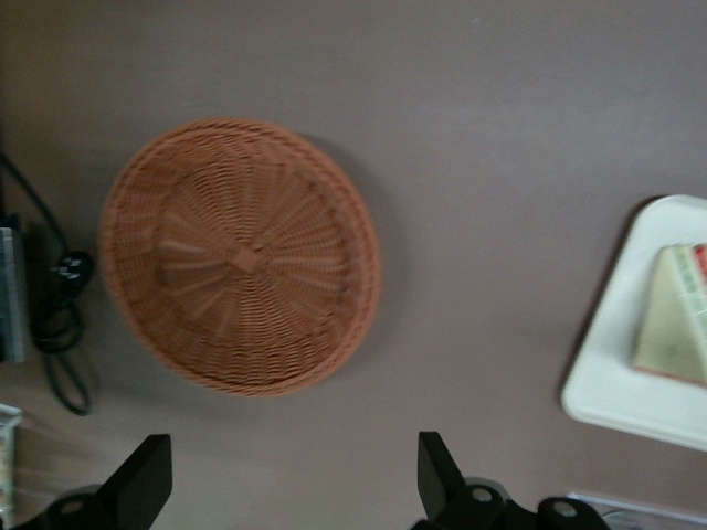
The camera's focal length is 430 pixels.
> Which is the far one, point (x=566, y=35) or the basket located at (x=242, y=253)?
basket located at (x=242, y=253)
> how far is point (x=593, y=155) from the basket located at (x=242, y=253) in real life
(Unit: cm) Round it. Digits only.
36
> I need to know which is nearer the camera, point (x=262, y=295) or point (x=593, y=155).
point (x=593, y=155)
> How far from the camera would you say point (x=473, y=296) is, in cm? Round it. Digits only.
45
